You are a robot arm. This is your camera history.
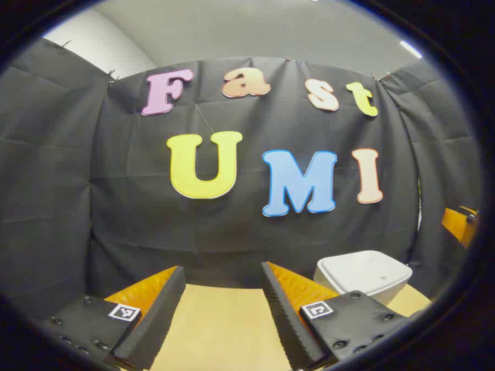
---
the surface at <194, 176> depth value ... 67 cm
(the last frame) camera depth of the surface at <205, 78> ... 70 cm
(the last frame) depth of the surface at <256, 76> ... 71 cm
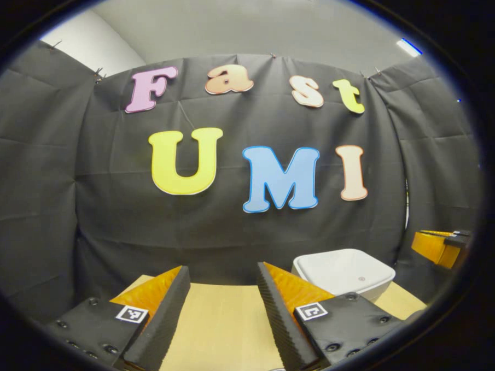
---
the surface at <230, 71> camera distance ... 68 cm
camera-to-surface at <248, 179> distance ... 68 cm
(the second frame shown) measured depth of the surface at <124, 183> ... 63 cm
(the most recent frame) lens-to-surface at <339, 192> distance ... 70 cm
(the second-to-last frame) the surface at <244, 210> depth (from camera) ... 67 cm
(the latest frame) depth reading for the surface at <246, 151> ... 66 cm
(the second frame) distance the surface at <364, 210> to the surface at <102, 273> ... 145 cm
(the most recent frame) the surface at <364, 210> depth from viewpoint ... 71 cm
